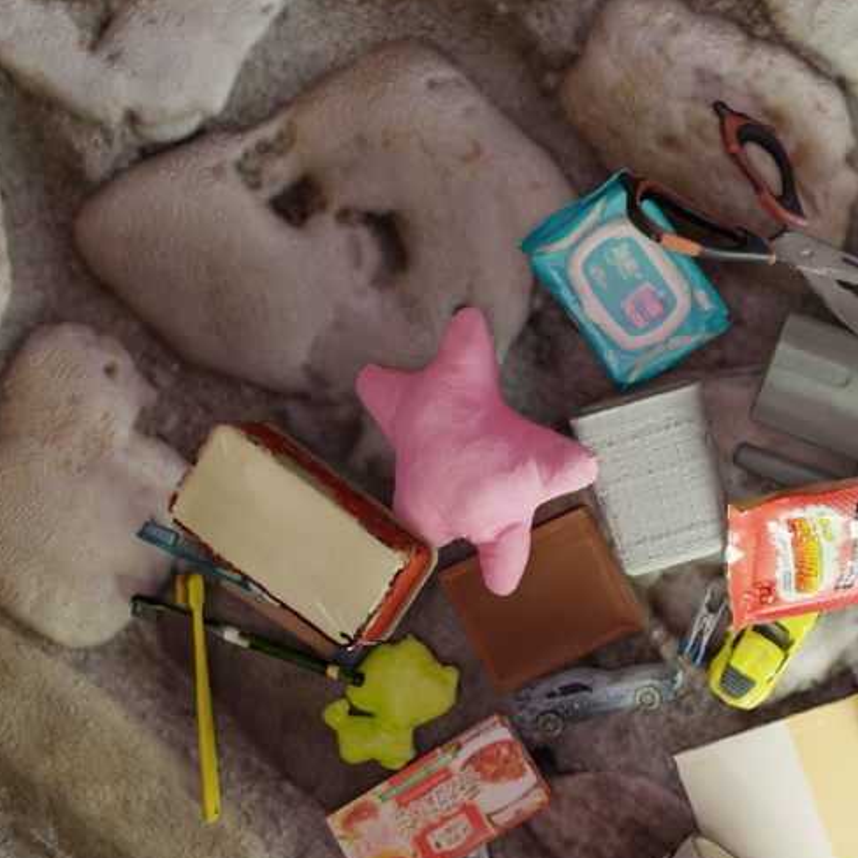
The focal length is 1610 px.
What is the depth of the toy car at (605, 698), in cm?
113.9
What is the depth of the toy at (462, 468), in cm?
110.7
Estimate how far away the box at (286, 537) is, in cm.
109.1
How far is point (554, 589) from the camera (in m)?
1.130
